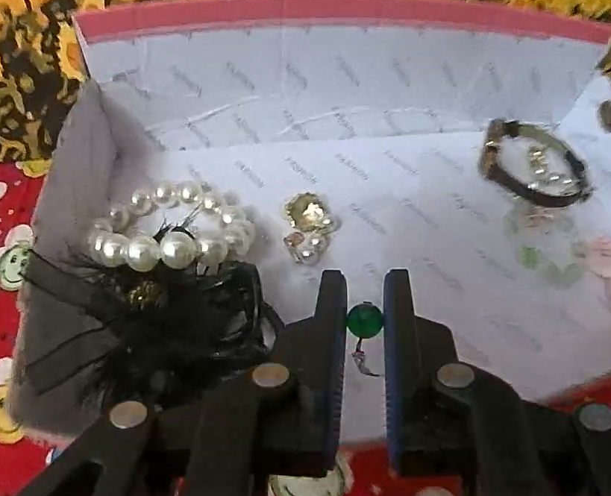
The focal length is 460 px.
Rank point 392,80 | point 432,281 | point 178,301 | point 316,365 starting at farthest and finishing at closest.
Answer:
1. point 392,80
2. point 432,281
3. point 178,301
4. point 316,365

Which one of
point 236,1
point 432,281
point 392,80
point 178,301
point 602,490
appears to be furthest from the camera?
point 392,80

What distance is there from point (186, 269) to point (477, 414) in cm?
11.1

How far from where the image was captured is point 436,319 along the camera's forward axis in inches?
7.26

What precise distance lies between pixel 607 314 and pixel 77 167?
0.251 metres

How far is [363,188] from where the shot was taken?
0.224m

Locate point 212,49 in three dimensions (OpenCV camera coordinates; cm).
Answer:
(-4.4, -8.7, 18.9)

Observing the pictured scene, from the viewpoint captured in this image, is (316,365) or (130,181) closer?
(316,365)

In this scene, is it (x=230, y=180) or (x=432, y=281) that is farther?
(x=230, y=180)

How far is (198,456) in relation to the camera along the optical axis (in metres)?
0.065

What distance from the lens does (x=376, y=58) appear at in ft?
0.665

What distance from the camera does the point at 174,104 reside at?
216 mm

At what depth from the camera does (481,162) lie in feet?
0.723

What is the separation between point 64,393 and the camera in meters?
0.127

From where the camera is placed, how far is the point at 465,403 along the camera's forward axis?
0.073 metres

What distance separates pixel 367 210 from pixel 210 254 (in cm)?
8.8

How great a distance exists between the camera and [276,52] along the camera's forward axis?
19.5 cm

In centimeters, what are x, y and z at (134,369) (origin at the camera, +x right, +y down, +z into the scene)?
(-5.4, 3.9, 13.4)

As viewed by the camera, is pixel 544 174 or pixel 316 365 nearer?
pixel 316 365

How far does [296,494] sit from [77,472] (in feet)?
0.343

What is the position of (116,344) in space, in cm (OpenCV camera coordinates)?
(-6.1, 3.2, 13.7)

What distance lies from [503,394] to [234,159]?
191mm

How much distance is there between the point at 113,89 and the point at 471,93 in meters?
0.187
